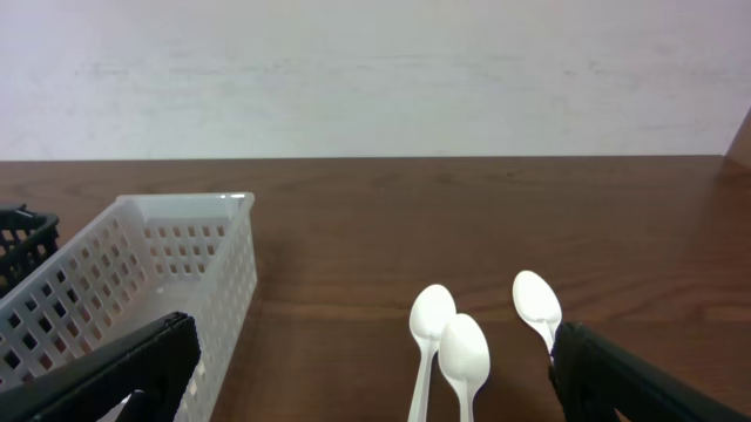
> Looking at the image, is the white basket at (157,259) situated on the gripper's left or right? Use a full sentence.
In this image, the white basket sits on the gripper's left.
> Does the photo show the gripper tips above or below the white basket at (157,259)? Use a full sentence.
In the photo, the gripper tips are below the white basket at (157,259).
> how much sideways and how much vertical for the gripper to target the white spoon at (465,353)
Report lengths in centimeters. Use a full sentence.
Aiming the tool tip at the white spoon at (465,353) without moving forward requires 6.8 centimeters right and 14.3 centimeters down.
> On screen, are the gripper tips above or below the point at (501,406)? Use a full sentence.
In the image, the gripper tips are above the point at (501,406).
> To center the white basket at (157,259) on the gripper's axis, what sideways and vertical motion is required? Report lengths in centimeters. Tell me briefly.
Move 20.0 centimeters left and 11.7 centimeters down.
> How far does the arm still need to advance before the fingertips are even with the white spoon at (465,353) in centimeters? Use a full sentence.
The fingertips would come level with the white spoon at (465,353) after a forward move of 14.0 centimeters.
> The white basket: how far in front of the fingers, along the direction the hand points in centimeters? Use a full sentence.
The gripper's remaining advance to be level with the white basket is 22.7 centimeters.
